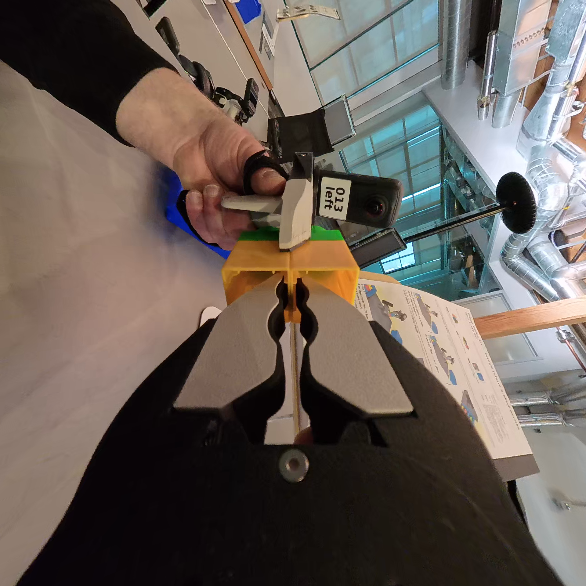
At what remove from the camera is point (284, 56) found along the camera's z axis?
397.4 cm

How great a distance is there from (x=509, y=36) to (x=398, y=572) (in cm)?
416.7

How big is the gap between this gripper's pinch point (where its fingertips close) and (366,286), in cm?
32.5

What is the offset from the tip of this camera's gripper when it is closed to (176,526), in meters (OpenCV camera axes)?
(-0.021, 0.048, -0.103)

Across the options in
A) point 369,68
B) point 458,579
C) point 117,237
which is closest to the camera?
point 458,579

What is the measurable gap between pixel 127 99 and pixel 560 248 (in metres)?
4.170

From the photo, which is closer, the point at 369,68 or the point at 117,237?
the point at 117,237

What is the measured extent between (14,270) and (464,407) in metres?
0.575

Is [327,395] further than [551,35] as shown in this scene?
No

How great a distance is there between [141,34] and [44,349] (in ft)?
2.039

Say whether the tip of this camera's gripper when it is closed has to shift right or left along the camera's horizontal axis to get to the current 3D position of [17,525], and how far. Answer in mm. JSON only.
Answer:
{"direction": "left", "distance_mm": 209}

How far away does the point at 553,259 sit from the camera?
2.776 m

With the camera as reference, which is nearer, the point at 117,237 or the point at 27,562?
the point at 27,562

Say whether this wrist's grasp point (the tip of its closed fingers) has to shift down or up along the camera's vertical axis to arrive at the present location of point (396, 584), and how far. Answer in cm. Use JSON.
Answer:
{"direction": "down", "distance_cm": 5.2}

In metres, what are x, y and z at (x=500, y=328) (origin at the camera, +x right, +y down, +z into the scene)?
(1.892, 0.322, 2.247)

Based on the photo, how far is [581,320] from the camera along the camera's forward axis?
2059mm

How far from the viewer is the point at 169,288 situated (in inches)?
14.74

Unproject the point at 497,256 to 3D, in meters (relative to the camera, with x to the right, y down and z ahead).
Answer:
(3.015, -0.534, 3.628)

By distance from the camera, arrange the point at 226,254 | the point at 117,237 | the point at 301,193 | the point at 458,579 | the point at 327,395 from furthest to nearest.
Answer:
the point at 226,254 > the point at 117,237 > the point at 301,193 > the point at 327,395 > the point at 458,579

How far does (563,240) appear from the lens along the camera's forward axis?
3.048 meters

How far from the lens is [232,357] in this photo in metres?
0.079

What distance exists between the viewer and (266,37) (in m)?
1.829

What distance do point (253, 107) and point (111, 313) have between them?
846 millimetres

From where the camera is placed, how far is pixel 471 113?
354.5cm

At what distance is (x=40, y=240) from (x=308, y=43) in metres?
5.448

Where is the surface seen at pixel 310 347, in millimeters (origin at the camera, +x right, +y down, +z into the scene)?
(6, 18, 83)

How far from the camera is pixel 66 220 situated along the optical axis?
0.900 feet
